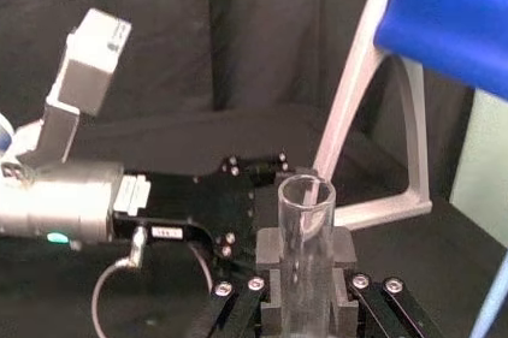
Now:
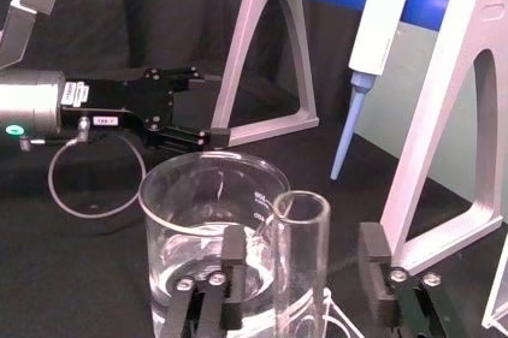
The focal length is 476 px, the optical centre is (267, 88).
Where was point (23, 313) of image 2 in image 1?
out of view
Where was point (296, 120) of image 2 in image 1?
[405, 204]
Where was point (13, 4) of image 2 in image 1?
[50, 101]
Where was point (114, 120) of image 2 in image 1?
[178, 233]
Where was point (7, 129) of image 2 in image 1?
[49, 236]
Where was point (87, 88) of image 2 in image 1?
[148, 185]
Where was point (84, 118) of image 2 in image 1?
[141, 229]
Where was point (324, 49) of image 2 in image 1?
[434, 97]
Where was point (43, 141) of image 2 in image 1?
[97, 239]
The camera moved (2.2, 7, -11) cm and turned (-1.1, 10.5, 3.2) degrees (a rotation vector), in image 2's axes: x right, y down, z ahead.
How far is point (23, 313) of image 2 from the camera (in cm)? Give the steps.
Same point in image 1: out of view, so can't triangulate
Depth ~ 35.4 cm
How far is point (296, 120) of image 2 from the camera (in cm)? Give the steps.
Same point in image 1: (405, 204)
Lens distortion: small
Without the rotation = (405, 204) rotated by (1.1, -10.5, -3.2) degrees = (320, 185)
Parallax in y = 185 - 120 = 65 px
Pixels from centre = 185 - 88 = 97 px
Depth = (focal length * move down - pixels from centre * move ahead) / parallax = (476 * 7 - 97 * (-11)) / 65 = (3332 - (-1067)) / 65 = 4399 / 65 = 67.7 cm
